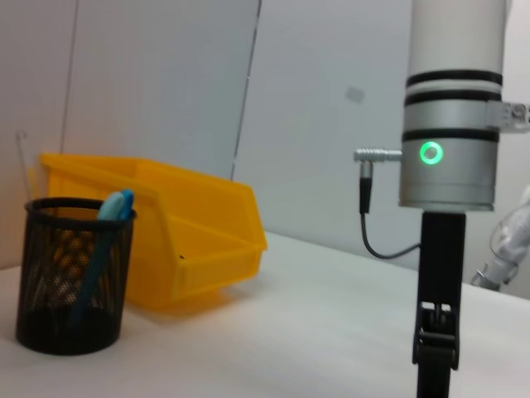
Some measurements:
Operator: Measure the pen holder for me, longest side. (Unit: inches) Spell it out.
Robot: Five inches.
Operator: Which lies at a shorter distance from the camera: the pen holder or the yellow bin?
Robot: The pen holder.
